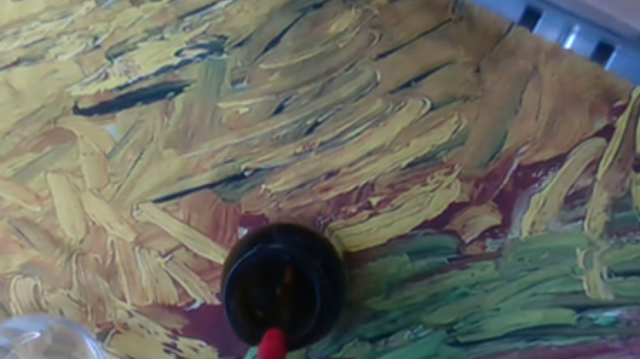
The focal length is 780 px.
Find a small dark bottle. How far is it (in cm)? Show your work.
Location: (285, 285)
Edge pixels: (222, 287), (346, 287)
Apparent size = 346 − 222 = 124 px
Real size ≈ 5.3 cm
Distance from the camera = focal length × real size ÷ apparent size = 780 × 5.3 ÷ 124 = 33.3 cm
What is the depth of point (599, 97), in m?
0.397
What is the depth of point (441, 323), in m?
0.399
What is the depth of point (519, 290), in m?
0.397
